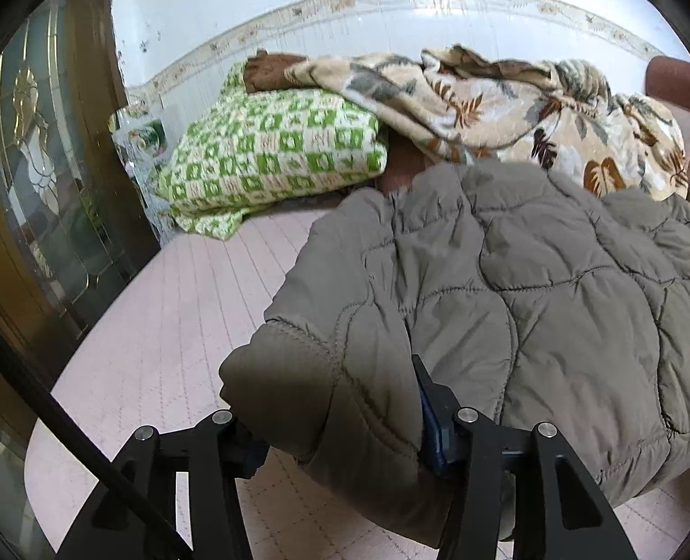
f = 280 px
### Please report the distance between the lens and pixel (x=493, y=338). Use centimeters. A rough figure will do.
about 14 centimeters

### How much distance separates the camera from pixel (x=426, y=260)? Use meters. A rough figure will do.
about 0.19 meters

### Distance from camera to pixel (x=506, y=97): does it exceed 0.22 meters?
yes

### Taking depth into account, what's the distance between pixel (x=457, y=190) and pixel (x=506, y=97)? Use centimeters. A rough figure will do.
about 40 centimeters

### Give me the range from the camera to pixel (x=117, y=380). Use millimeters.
about 265 millimeters

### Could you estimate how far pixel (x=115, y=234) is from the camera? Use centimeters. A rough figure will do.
about 71 centimeters

